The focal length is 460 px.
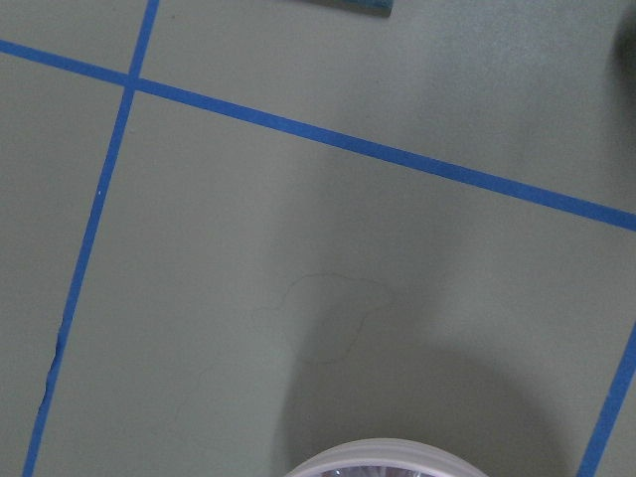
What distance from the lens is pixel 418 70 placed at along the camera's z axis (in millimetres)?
313

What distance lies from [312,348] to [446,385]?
96 millimetres

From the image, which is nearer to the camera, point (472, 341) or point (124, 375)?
point (472, 341)

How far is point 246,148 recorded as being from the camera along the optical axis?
0.343m

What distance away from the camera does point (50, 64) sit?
1.250 feet

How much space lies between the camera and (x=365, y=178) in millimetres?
324

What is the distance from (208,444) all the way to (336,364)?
0.123 meters

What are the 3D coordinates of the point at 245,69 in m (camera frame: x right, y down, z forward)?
(-0.055, -0.125, 0.342)

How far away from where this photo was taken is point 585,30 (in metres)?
0.289

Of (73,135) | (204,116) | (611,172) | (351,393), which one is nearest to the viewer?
(611,172)

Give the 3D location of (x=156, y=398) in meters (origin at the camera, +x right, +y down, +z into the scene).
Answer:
(-0.130, 0.129, 0.366)

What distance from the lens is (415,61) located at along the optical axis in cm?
31.4

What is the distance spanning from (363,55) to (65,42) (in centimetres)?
24.9

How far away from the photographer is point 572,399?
0.296 meters

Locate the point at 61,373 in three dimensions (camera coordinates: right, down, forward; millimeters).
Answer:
(-217, 115, 386)

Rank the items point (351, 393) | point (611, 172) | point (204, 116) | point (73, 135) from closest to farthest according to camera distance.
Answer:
point (611, 172)
point (351, 393)
point (204, 116)
point (73, 135)

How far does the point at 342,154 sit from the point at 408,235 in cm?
7.4

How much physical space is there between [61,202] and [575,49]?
0.399 m

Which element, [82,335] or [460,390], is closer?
[460,390]

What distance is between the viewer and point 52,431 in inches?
15.35

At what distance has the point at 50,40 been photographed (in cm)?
38.1

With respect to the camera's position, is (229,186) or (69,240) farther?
(69,240)

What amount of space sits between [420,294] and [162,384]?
0.214m
